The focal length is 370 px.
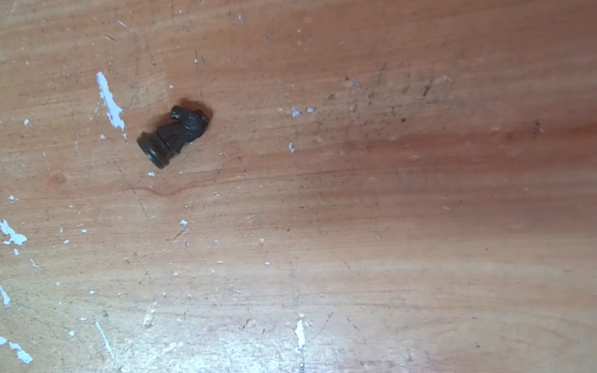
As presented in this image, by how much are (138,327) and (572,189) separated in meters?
0.201

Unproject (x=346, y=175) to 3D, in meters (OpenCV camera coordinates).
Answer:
(0.020, -0.004, 0.170)

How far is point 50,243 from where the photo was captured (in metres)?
0.182

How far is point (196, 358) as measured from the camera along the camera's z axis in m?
0.179

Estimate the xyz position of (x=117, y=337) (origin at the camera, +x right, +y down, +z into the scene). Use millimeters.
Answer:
(-97, 75, 182)

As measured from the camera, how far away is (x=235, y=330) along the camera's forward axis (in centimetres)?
17.7

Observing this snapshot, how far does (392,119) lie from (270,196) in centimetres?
6.0

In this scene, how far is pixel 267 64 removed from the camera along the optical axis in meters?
0.169

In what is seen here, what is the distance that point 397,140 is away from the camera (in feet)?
0.549

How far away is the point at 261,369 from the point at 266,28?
0.489ft

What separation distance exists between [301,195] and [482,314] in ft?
0.294

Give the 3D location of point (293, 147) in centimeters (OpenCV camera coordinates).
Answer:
(-0.4, -1.6, 17.1)

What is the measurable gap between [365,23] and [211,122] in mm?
77

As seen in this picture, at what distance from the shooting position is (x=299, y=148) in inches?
6.71

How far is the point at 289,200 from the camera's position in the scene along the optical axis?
172mm

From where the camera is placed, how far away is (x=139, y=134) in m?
0.175

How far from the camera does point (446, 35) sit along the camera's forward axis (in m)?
0.164

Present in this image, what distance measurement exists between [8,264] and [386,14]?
0.225 m
